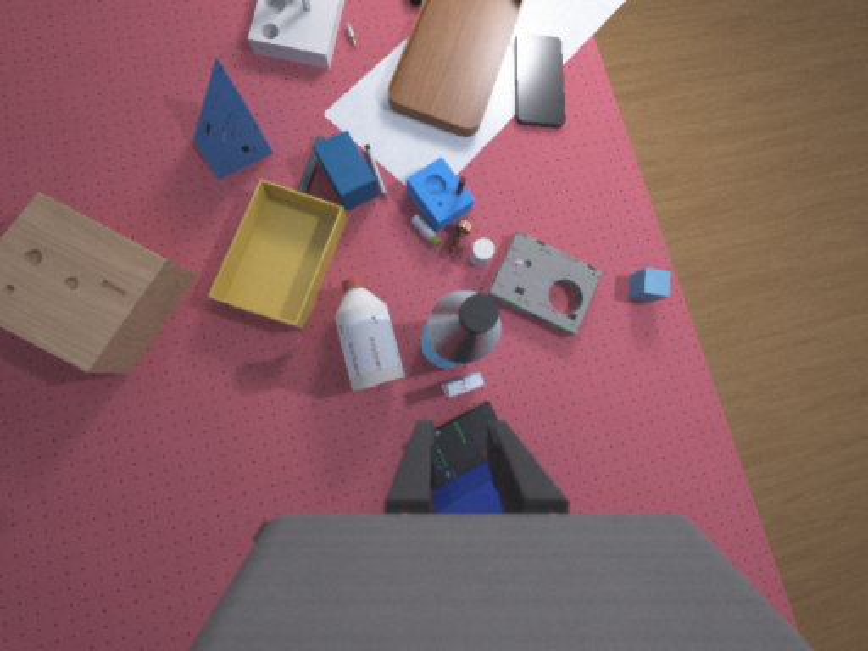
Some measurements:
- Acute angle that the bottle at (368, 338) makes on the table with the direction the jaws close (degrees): 75
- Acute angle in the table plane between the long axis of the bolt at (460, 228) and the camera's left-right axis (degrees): 65
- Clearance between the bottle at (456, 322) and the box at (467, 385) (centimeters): 1.6
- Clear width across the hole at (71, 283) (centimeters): 1.5
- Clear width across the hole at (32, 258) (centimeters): 2.0
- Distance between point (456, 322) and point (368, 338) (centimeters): 15.4
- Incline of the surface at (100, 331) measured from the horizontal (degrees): 0
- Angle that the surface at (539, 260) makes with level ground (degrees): 1
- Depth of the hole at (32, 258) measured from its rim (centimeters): 0.8
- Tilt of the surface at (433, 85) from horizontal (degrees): 0
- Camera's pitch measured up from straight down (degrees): 10
